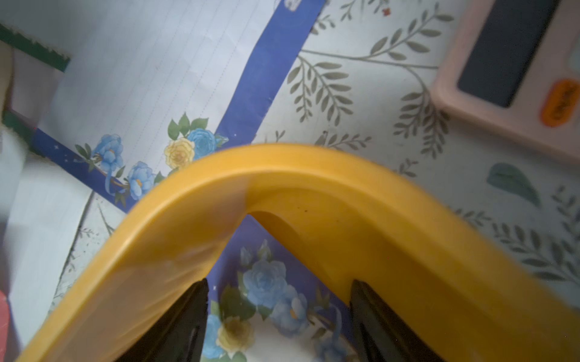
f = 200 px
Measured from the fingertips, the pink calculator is 0.12 m away.
